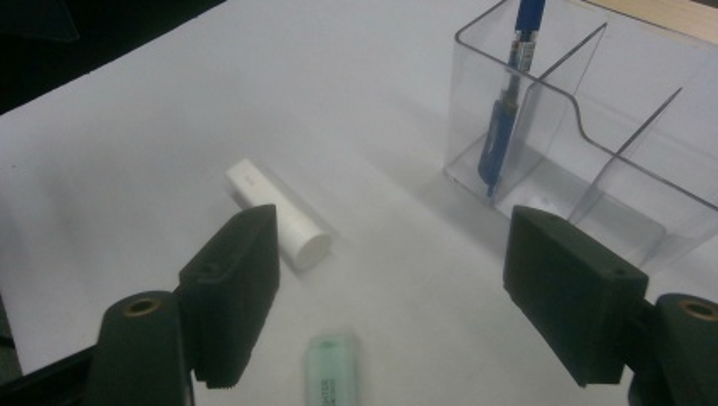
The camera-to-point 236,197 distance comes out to 0.26m.
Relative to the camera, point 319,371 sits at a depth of 0.18m.
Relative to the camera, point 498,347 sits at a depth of 0.19m.
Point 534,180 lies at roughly 0.18m from the camera.
